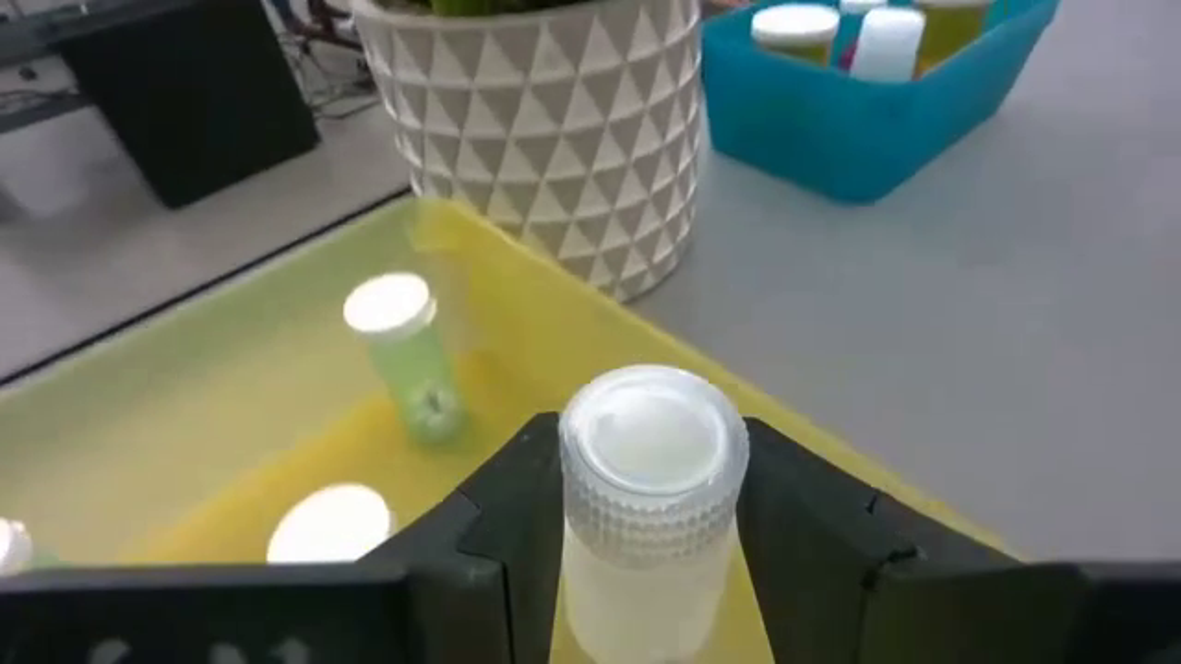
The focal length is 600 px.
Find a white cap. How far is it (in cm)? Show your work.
Pixel: (338, 524)
Edge pixels: (281, 522), (393, 522)
Apparent size = 393 - 281 = 112 px
Actual size ≈ 2.5 cm
Distance = focal length · actual size / apparent size = 600 · 2.5 / 112 = 13.4 cm
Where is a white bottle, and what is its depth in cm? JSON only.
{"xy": [654, 430], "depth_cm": 9.5}
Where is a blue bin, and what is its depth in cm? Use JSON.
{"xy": [838, 131], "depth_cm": 28.5}
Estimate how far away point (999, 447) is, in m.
0.20
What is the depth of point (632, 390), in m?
0.10
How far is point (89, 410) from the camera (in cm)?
17.7
